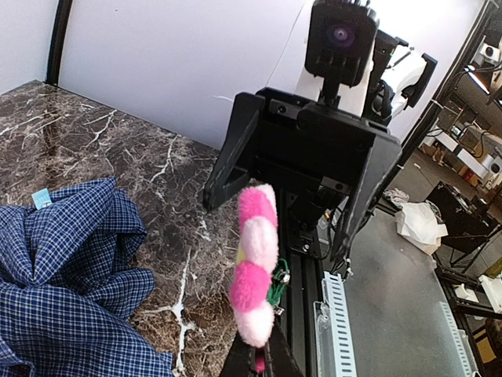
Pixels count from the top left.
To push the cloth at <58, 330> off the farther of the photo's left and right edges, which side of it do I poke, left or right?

Left.

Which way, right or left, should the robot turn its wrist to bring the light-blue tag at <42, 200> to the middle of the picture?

Left.

